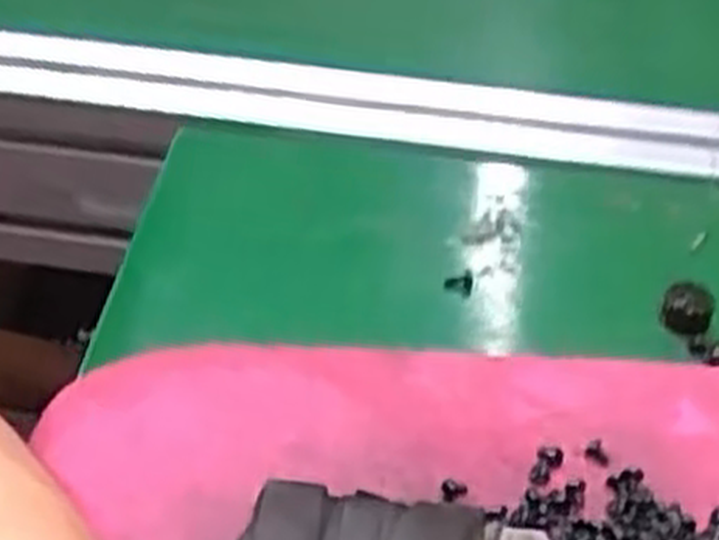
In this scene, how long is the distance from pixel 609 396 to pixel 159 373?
0.386 feet

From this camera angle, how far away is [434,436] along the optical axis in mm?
298

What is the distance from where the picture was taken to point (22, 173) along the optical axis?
45.1cm

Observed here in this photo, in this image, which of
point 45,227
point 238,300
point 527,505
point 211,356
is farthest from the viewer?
point 45,227

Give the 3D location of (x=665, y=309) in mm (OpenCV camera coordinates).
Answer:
(89, 12, 350)

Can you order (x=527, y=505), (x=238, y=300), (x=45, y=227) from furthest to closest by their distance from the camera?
(x=45, y=227) > (x=238, y=300) > (x=527, y=505)

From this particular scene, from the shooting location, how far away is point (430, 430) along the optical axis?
0.30 meters

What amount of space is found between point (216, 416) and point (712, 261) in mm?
170

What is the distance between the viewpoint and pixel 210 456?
0.29 m

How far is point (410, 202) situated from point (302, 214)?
0.04 metres

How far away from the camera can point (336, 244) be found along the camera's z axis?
374mm

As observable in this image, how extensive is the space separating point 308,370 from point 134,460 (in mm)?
53

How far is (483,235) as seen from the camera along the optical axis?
37.8cm

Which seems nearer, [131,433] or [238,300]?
[131,433]

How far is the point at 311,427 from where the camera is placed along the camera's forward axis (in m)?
0.30

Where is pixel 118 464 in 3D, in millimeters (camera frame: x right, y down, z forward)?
(-59, 48, 289)

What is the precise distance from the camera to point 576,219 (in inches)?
15.43

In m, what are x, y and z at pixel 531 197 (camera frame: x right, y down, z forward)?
(0.057, -0.024, 0.393)

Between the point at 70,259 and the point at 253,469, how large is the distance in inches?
8.27

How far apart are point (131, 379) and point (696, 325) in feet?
0.53

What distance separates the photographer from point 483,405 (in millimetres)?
306

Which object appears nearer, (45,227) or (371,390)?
(371,390)

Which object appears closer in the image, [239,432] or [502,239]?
[239,432]
